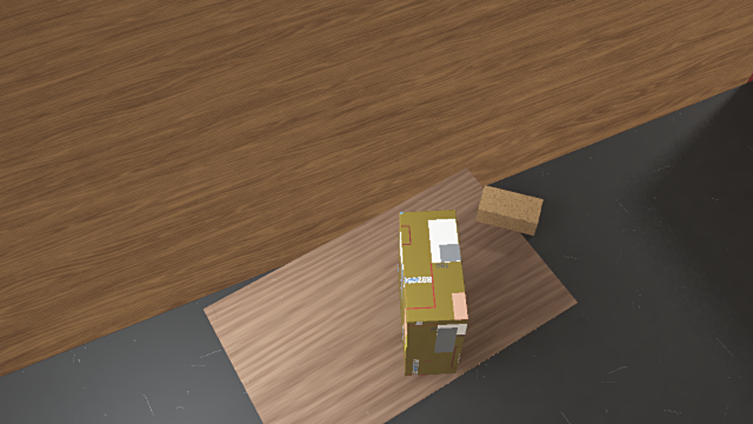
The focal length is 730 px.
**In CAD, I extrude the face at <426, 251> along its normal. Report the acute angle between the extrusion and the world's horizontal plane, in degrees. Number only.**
90

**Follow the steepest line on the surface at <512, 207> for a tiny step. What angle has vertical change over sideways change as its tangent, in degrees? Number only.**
0

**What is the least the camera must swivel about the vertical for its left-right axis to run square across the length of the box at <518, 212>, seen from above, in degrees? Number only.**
71

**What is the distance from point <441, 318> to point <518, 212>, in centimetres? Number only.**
32.7

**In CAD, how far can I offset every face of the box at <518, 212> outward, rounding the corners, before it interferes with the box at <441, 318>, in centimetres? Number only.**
11.3

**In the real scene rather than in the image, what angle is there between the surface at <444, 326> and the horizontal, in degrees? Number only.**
90

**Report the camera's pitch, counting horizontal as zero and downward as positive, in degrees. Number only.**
59

